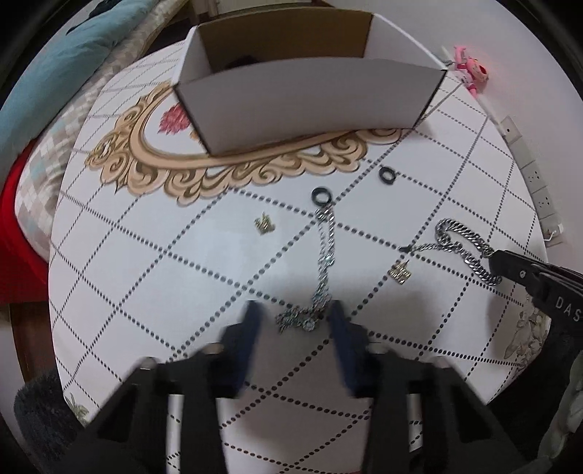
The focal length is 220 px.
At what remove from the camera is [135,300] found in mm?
129

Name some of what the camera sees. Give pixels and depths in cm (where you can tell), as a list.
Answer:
- white cardboard box (302, 106): 12.5 cm
- thinner silver chain (325, 252)

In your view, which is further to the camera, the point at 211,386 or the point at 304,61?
the point at 304,61

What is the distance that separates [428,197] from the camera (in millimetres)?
145

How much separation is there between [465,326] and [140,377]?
0.196m

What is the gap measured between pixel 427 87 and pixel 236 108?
0.446 feet

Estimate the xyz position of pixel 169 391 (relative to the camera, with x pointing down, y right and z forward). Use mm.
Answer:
(56, -48, 64)

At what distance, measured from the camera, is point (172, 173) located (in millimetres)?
151

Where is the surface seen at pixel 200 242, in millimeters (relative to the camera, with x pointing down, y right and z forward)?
(-3, -61, 138)

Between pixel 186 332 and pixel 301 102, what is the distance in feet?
0.541

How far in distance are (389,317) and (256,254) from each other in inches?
3.65

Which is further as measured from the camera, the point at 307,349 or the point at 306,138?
the point at 306,138

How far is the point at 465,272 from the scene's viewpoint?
132 mm

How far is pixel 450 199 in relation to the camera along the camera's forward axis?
0.145m

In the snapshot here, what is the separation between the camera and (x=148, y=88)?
7.21 inches

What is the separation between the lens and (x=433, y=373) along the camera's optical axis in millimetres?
61

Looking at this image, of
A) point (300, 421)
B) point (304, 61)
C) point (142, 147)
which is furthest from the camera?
point (142, 147)

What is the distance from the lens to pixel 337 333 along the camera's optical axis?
3.87 inches
